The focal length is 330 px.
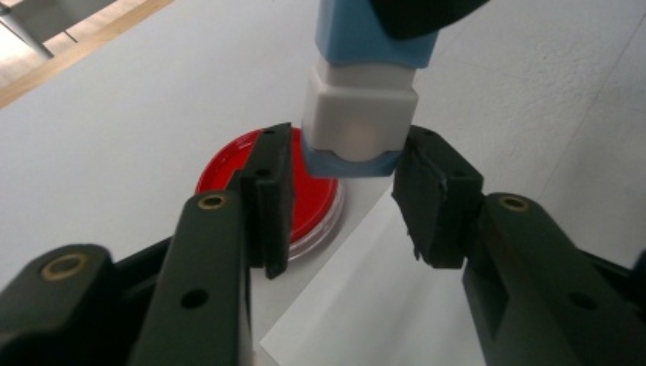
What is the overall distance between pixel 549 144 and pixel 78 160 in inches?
11.60

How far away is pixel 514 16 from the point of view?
9.24 inches

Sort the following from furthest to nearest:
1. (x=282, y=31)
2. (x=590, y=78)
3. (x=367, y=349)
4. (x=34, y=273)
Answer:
(x=282, y=31) > (x=590, y=78) > (x=367, y=349) > (x=34, y=273)

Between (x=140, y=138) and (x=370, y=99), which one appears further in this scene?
(x=140, y=138)

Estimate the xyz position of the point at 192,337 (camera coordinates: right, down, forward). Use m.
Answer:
(-0.017, 0.021, 0.044)

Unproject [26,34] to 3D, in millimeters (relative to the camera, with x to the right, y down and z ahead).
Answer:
(-1068, -536, 1185)

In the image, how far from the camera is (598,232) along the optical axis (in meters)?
0.140

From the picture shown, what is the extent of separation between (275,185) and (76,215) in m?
0.186

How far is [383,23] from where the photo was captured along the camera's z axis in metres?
0.077

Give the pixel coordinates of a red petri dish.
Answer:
[229, 166]

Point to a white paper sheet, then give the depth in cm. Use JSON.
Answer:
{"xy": [366, 321], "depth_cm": 13.7}

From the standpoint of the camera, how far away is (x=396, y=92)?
89mm

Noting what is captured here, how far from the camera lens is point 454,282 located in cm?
13.9

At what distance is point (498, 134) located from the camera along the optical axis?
178 millimetres

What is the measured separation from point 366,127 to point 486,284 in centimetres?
4.9

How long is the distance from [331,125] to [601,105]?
0.567ft

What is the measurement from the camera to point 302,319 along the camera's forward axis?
14.2 centimetres

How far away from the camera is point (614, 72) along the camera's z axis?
0.618ft

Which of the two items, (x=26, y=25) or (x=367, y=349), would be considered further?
(x=26, y=25)
